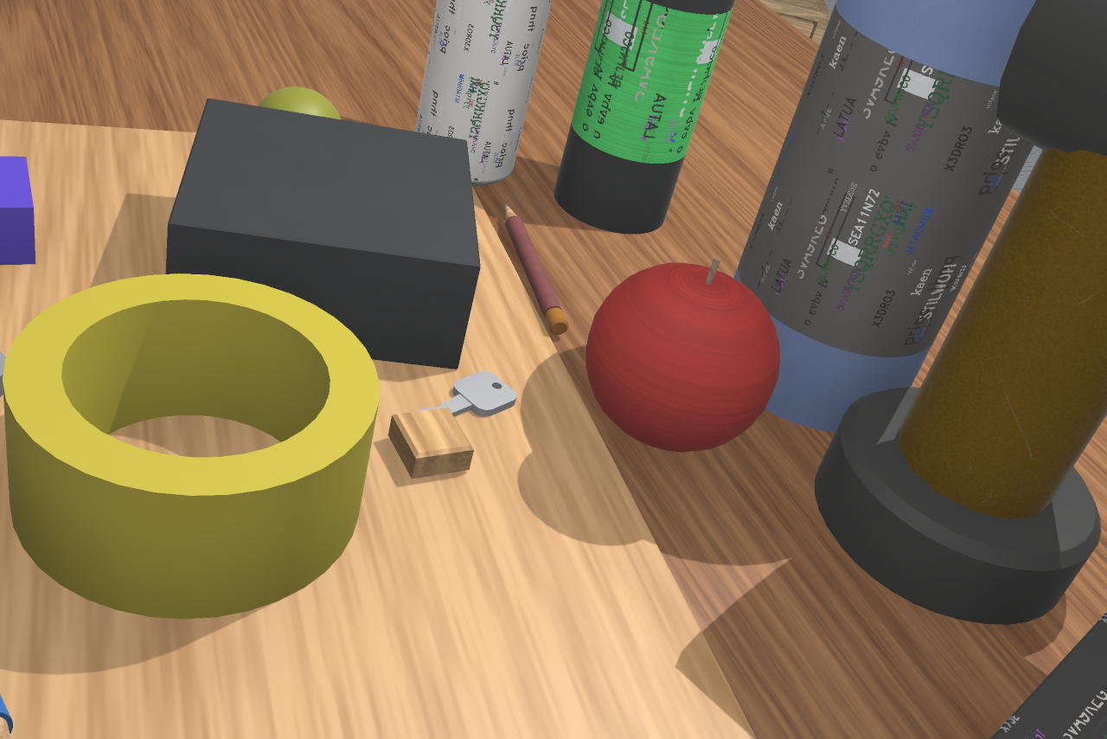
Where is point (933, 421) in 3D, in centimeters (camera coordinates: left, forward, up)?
(-13.2, 40.2, -1.8)

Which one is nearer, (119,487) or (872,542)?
(119,487)

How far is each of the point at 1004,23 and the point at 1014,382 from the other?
0.389 feet

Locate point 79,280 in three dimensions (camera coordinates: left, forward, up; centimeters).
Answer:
(18.3, 44.6, 3.4)

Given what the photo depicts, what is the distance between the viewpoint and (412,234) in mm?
433

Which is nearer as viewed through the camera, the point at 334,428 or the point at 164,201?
the point at 334,428

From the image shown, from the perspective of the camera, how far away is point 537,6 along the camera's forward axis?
0.53 meters

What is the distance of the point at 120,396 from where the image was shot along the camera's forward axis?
37.8 centimetres

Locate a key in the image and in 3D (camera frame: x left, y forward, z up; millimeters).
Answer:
(480, 395), at (28, 439, -10)

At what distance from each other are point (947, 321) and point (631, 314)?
245 mm

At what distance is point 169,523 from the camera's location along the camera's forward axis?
1.008ft

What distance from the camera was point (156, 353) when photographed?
37.8 centimetres

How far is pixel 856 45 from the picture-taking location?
1.351 feet

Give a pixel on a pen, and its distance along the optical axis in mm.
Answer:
(535,273), 513 mm

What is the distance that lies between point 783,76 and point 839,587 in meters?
0.52

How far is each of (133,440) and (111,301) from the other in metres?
0.05

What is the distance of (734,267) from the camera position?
58.1 cm

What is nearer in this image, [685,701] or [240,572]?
[240,572]

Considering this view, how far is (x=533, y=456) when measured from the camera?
42.3cm
